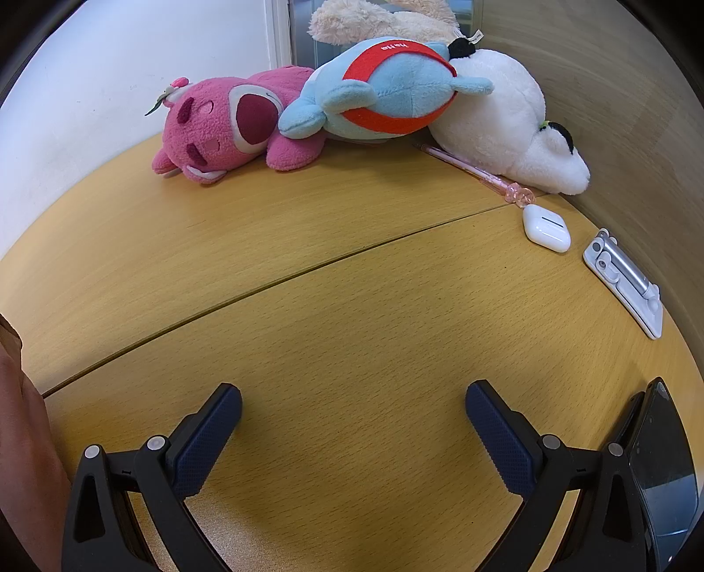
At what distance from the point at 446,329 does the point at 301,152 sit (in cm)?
20.4

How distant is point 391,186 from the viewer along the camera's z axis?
0.21 metres

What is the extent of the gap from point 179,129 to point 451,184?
263mm

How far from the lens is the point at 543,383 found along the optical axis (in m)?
0.11

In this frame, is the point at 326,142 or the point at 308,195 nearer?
the point at 308,195

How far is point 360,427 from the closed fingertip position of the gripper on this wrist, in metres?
0.03

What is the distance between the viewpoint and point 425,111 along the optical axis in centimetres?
14.7

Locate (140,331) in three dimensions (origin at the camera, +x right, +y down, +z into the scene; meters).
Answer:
(-0.132, 0.016, 0.130)

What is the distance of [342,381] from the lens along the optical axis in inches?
4.52

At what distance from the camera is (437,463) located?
93 mm

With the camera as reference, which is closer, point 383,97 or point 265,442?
point 265,442

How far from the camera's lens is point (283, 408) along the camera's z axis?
0.11m

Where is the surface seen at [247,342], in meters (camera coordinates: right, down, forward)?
(-0.052, 0.019, 0.127)

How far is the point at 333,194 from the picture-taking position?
0.20m

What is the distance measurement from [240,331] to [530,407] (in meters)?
0.15

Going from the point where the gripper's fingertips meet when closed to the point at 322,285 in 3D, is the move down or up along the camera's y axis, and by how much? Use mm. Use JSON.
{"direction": "up", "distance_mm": 48}

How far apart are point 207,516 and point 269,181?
25.3cm

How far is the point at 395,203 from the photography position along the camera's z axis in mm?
196

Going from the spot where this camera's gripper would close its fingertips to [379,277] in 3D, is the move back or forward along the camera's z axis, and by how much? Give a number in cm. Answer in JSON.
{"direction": "forward", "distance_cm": 2.1}

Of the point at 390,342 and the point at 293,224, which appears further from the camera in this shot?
the point at 293,224

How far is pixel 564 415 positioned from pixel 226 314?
0.615 ft

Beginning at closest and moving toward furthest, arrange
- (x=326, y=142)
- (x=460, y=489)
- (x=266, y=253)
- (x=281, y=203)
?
(x=460, y=489)
(x=266, y=253)
(x=281, y=203)
(x=326, y=142)

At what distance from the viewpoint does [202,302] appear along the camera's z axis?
142 millimetres

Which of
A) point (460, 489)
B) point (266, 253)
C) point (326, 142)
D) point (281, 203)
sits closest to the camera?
point (460, 489)

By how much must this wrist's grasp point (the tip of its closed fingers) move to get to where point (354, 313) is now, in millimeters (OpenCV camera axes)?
(0, -33, 7)

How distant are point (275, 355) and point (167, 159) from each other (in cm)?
30.9

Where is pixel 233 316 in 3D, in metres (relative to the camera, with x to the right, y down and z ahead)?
(-0.064, 0.006, 0.136)
